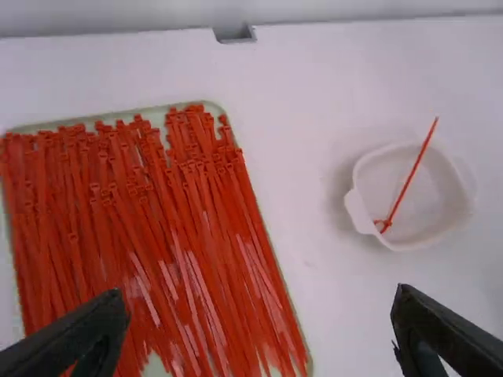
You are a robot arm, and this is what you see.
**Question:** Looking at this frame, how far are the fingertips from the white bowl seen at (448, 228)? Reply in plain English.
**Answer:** Right now, the white bowl seen at (448, 228) is 436 mm from the gripper tips.

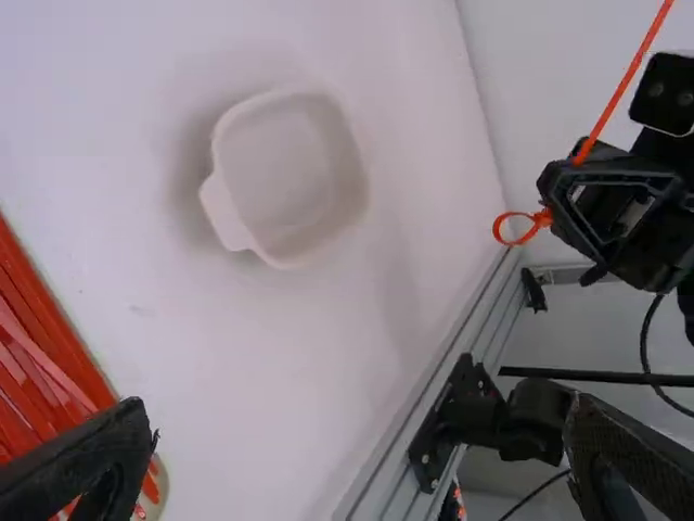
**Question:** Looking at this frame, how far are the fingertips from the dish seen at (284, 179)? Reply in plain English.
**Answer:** Right now, the dish seen at (284, 179) is 354 mm from the gripper tips.

